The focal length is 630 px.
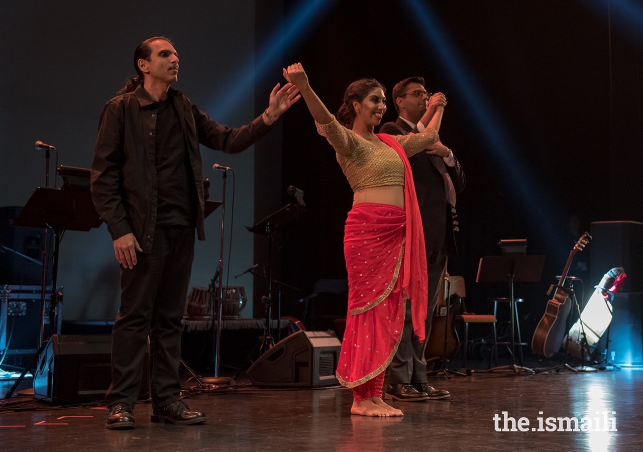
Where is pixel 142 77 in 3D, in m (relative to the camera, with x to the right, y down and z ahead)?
(-0.75, -0.62, 2.65)

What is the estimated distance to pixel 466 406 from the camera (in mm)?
2955

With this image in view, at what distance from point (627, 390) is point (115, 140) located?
3.11m

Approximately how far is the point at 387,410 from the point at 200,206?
114 cm

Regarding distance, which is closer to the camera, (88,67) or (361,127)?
(361,127)

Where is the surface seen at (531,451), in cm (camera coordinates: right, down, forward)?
(63, 68, 190)

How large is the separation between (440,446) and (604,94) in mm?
5747

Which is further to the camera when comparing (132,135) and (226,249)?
(226,249)

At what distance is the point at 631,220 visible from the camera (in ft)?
21.5

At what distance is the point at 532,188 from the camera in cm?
684

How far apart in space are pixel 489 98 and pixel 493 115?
0.63ft

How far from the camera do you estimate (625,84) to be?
6578 millimetres

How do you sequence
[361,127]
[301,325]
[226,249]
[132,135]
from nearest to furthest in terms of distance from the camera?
1. [132,135]
2. [361,127]
3. [301,325]
4. [226,249]

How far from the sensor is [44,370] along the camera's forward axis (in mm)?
3162

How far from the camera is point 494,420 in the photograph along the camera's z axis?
8.19 ft

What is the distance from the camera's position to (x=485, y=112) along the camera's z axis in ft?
22.9

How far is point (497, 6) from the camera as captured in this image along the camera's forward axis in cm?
692

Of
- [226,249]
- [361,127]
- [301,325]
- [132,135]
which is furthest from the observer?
[226,249]

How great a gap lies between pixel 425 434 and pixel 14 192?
4.82 m

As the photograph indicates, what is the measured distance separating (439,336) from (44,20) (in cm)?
468

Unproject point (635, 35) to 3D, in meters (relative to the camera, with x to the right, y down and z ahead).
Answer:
(3.28, -1.99, 6.61)

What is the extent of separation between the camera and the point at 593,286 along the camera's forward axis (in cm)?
624

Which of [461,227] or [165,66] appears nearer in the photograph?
[165,66]
